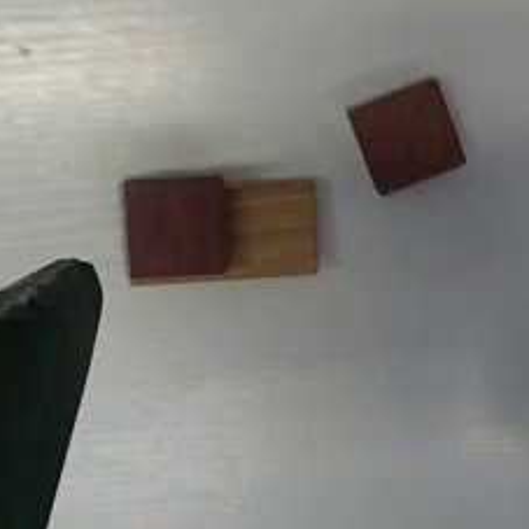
the dark brown cube at (x=404, y=127) distance from lens:
29 cm
the dark brown cube at (x=404, y=127) est. width:
3 cm
